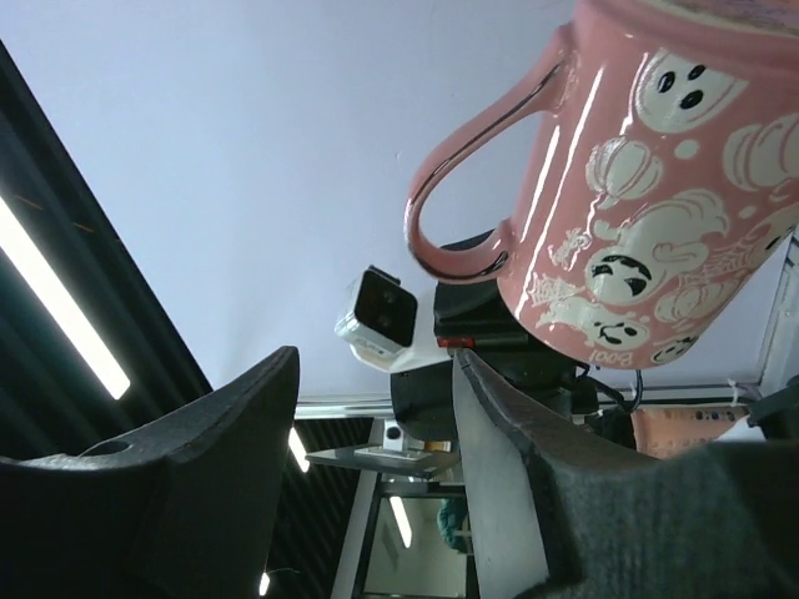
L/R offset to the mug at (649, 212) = right 0.083 m
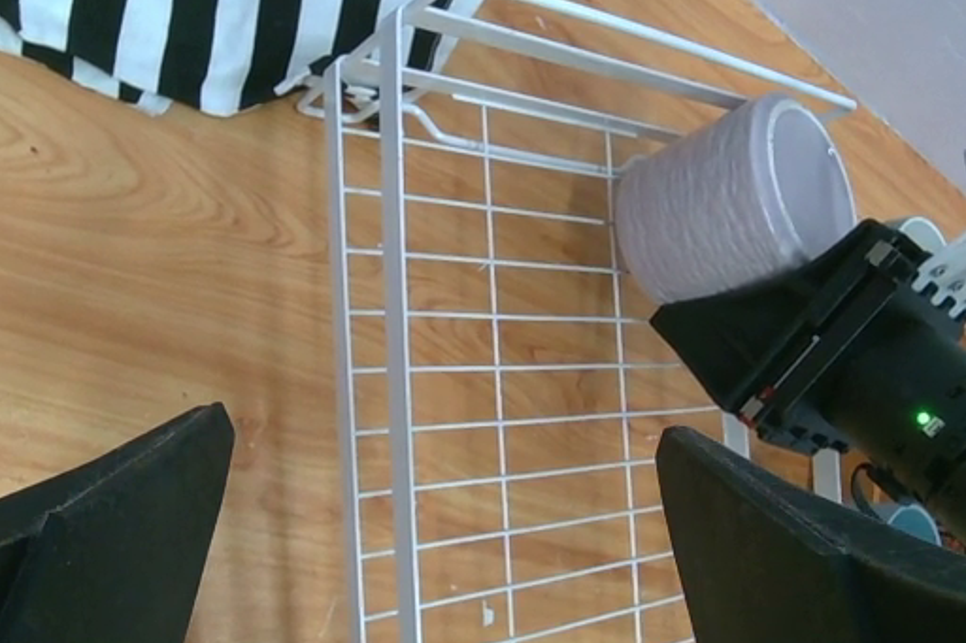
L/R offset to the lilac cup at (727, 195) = right 0.124 m
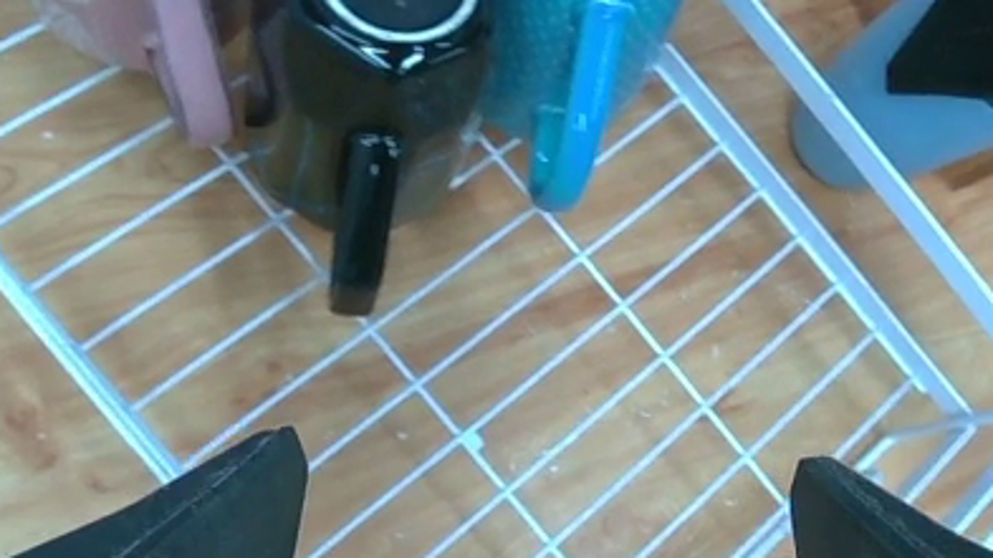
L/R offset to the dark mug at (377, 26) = left 0.049 m
